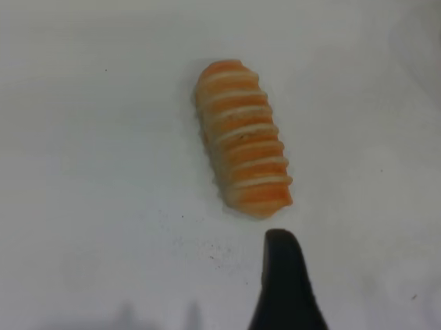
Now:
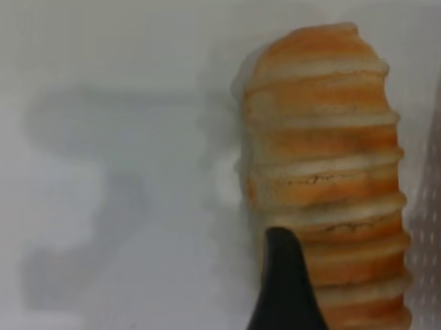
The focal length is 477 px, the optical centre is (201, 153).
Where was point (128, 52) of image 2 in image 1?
[151, 104]
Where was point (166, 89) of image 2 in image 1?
[169, 116]
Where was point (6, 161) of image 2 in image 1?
[108, 149]
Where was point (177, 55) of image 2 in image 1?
[172, 103]
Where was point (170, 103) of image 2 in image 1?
[171, 121]
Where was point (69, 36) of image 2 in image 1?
[127, 101]
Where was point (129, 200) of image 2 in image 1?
[159, 160]
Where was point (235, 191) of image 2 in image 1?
[204, 153]
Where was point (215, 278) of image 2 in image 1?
[200, 187]
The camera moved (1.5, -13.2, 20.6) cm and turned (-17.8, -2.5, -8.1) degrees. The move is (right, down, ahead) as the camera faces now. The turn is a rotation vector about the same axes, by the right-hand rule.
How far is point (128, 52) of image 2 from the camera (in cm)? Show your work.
Same point in image 1: (151, 104)
Lens distortion: small
With the camera's turn undone = (151, 104) rotated by (17.8, 2.5, 8.1) degrees = (188, -61)
Parallax in y = -61 - 52 = -113 px
Pixels from centre = -61 - 153 = -214 px
Depth = (focal length * move down - pixels from centre * move ahead) / parallax = (477 * (-13.2) - (-214) * 20.6) / (-113) = (-6296.4 - (-4408.4)) / (-113) = -1888 / (-113) = 16.7 cm
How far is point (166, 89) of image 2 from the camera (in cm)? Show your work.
Same point in image 1: (169, 116)
Lens distortion: small
With the camera's turn undone = (169, 116) rotated by (17.8, 2.5, 8.1) degrees = (205, -44)
Parallax in y = -44 - 89 = -133 px
Pixels from centre = -44 - 153 = -197 px
Depth = (focal length * move down - pixels from centre * move ahead) / parallax = (477 * (-13.2) - (-197) * 20.6) / (-133) = (-6296.4 - (-4058.2)) / (-133) = -2238.2 / (-133) = 16.8 cm
